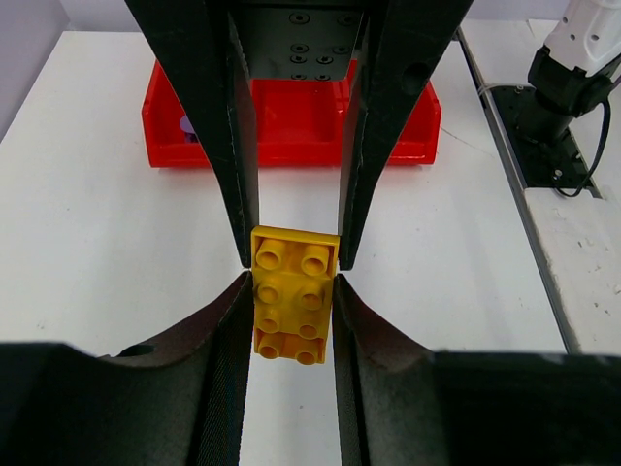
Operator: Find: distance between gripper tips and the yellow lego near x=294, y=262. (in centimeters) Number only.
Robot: 1.3
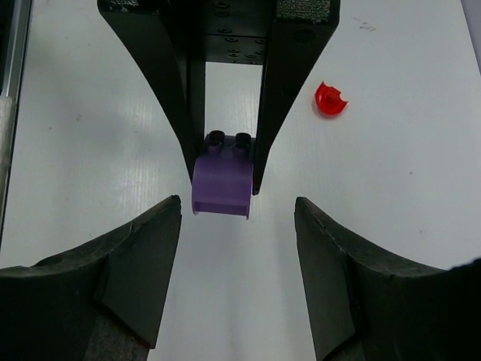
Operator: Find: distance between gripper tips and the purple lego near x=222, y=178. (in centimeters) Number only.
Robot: 2.7
